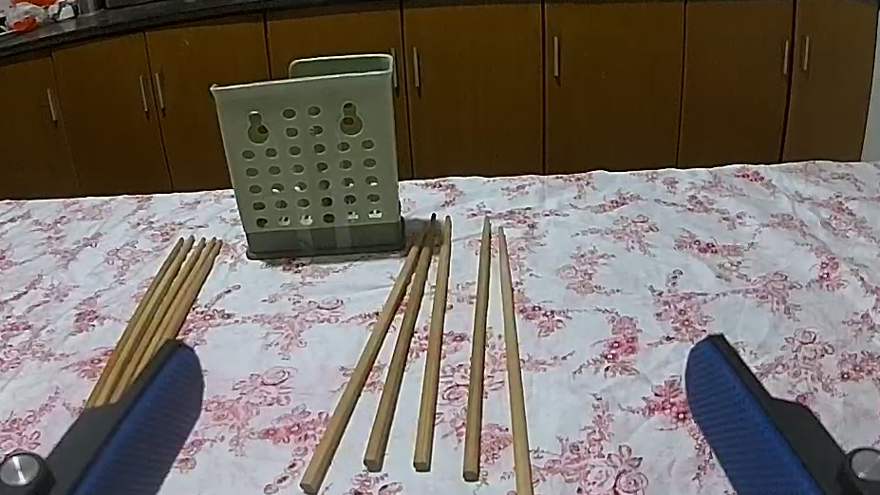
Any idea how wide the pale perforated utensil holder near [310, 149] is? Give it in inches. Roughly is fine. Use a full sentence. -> The pale perforated utensil holder near [310, 149] is roughly 5 inches across.
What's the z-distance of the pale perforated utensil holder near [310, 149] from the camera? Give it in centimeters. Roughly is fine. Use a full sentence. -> The distance from the camera to the pale perforated utensil holder near [310, 149] is 43 centimeters.
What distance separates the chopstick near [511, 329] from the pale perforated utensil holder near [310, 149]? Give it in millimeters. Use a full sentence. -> In the real scene, the chopstick near [511, 329] and the pale perforated utensil holder near [310, 149] are separated by 196 millimeters, point to point.
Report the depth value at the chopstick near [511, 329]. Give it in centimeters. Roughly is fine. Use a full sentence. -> The chopstick near [511, 329] has a depth from the camera of 36 centimeters.
